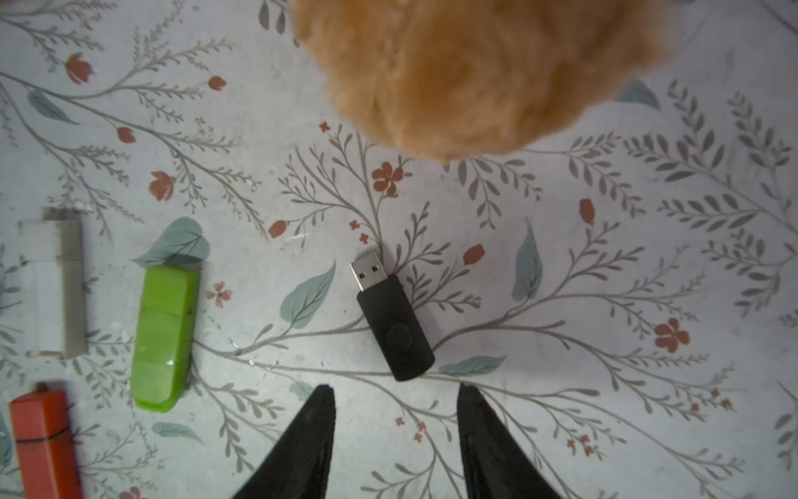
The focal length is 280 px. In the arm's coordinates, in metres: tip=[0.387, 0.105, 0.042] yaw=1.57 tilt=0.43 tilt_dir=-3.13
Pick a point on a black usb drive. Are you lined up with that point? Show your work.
Black usb drive: pixel (395, 326)
Going straight down, the gripper lands at: (397, 373)
Gap right in the image: about 0.000 m
Gap up in the image: about 0.018 m
Image right, in the arm's axes = (cos(yaw), sin(yaw)) = (cos(1.57), sin(1.57)) = (0.001, 1.000)
Image up, in the arm's axes = (-sin(yaw), cos(yaw)) = (-1.000, 0.001)
Move = gap right * image right + gap up * image up = 0.000 * (0.001, 1.000) + 0.018 * (-1.000, 0.001) = (-0.018, 0.000) m
Target = tip + move = (0.387, 0.105) + (-0.018, 0.000) = (0.369, 0.105) m
Length of the move = sqrt((-0.018)^2 + 0.000^2) = 0.018 m
Lined up (within 0.02 m)? 0.018 < 0.02, so yes
